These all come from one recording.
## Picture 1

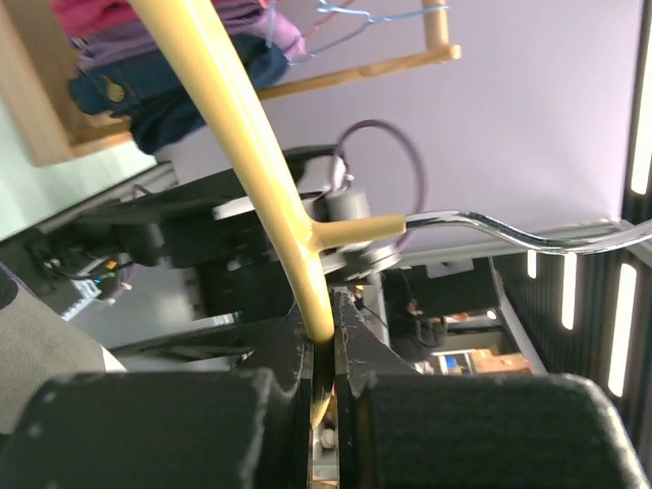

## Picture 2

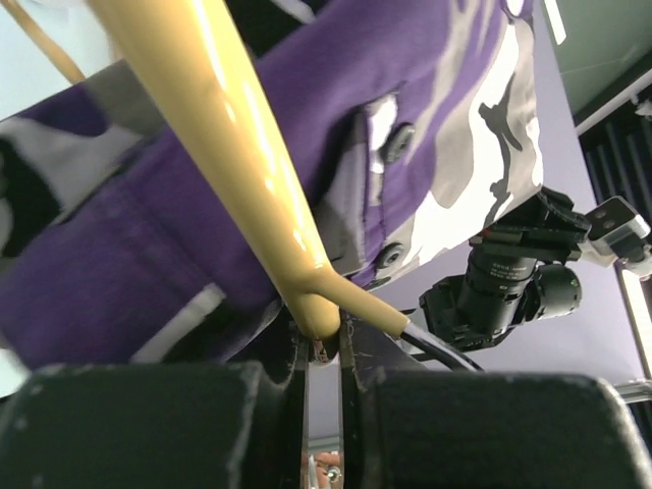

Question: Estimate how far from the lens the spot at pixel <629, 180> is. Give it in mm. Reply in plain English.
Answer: Along the camera's viewing axis, the spot at pixel <629, 180> is 2258mm out.

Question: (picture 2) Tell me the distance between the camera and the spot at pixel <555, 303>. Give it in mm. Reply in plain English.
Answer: The spot at pixel <555, 303> appears at a camera distance of 410mm.

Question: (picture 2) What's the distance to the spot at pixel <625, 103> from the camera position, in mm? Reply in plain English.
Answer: The scene depth at the spot at pixel <625, 103> is 2060mm.

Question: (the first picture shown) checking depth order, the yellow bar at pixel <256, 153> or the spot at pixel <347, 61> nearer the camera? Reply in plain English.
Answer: Depth-wise, of the yellow bar at pixel <256, 153> and the spot at pixel <347, 61>, the nearer is the yellow bar at pixel <256, 153>.

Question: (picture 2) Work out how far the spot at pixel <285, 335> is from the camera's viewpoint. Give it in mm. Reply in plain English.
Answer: The camera sees the spot at pixel <285, 335> at a depth of 96mm.

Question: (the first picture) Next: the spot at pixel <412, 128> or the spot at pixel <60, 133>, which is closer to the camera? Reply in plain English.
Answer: Of the spot at pixel <412, 128> and the spot at pixel <60, 133>, the shallower in depth is the spot at pixel <60, 133>.

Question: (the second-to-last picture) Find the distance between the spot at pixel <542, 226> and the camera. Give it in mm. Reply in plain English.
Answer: The scene depth at the spot at pixel <542, 226> is 853mm.

